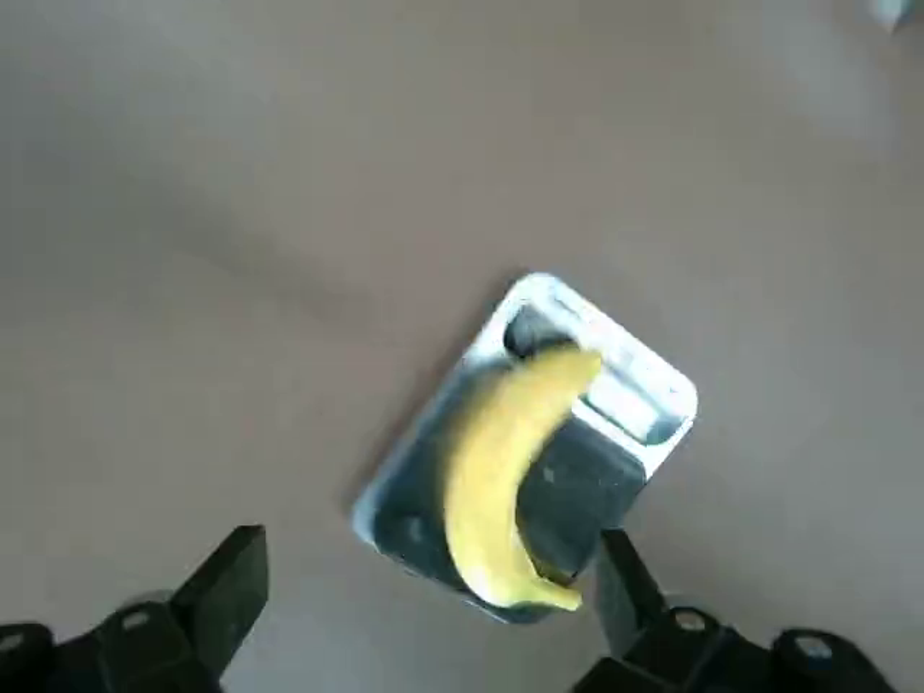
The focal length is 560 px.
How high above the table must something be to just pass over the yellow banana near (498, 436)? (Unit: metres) 0.06
